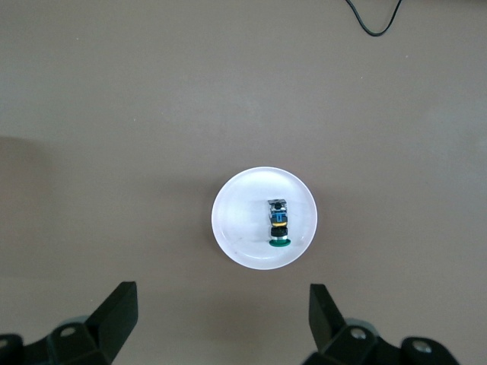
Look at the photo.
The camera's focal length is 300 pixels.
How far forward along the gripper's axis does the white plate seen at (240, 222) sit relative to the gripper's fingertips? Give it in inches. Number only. 14.3
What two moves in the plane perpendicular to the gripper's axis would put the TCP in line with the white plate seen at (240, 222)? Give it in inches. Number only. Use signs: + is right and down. (0.2, 2.1)
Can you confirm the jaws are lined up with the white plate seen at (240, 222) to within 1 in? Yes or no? No
